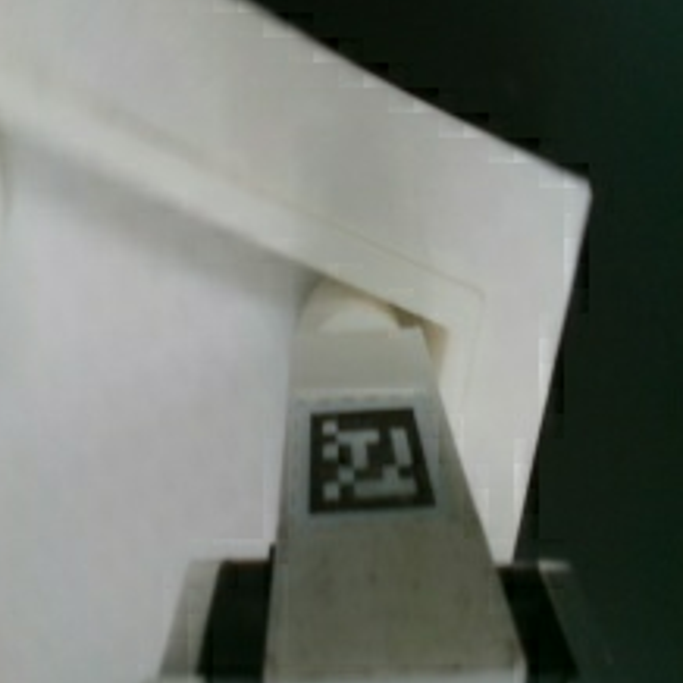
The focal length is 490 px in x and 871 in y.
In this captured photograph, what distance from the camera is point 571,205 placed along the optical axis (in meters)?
0.12

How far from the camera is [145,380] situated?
0.15 meters

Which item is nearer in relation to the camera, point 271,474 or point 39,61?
point 39,61

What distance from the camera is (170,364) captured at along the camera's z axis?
146 mm

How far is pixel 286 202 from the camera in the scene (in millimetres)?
113

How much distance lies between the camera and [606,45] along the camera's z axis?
0.451 ft

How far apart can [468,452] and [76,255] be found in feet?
0.36

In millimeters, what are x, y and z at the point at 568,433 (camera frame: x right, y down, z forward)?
(72, 17, 158)

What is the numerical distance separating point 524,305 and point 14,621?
14.6 cm

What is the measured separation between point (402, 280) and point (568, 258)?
0.04 meters

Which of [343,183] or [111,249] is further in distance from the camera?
[111,249]

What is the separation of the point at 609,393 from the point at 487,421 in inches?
2.25

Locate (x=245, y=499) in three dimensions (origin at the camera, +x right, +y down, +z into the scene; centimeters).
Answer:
(-2.9, 2.7, 15.1)

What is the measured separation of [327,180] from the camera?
11.3cm

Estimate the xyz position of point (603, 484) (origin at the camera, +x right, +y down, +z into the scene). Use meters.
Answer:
(0.085, 0.026, 0.162)

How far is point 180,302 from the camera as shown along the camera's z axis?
5.60 inches

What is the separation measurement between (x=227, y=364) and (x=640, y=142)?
12.5 cm

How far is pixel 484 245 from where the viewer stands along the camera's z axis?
117 millimetres

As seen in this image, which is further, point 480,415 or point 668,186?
point 668,186

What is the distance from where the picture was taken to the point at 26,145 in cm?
13.3
